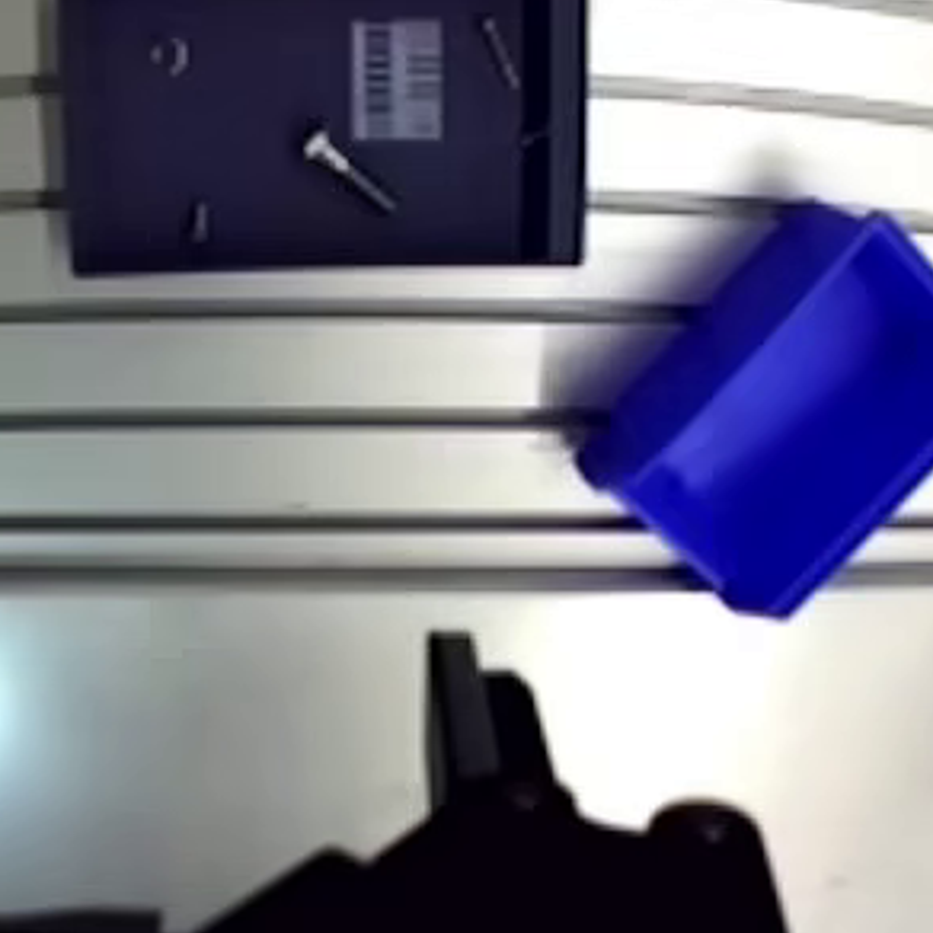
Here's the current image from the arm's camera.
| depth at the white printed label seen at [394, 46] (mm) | 473 |
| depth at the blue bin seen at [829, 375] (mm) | 536 |
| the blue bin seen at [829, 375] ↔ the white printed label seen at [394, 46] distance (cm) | 24.8 |
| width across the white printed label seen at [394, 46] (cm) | 3.7 |
